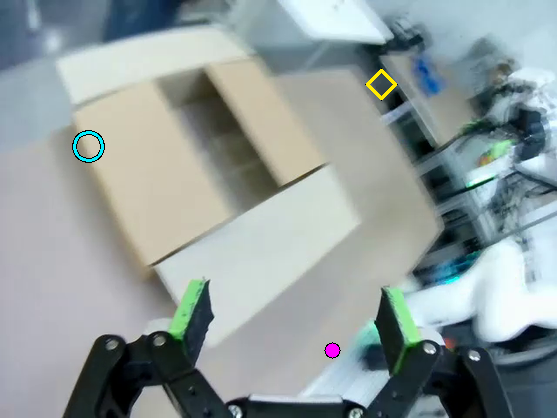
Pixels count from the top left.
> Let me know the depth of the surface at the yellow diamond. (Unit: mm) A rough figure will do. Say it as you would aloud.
Two thousand seven hundred thirty-four millimetres.
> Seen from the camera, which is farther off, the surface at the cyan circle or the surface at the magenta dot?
The surface at the magenta dot.
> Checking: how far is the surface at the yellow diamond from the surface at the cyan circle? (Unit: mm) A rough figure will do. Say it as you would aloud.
Two thousand nine hundred eighteen millimetres.
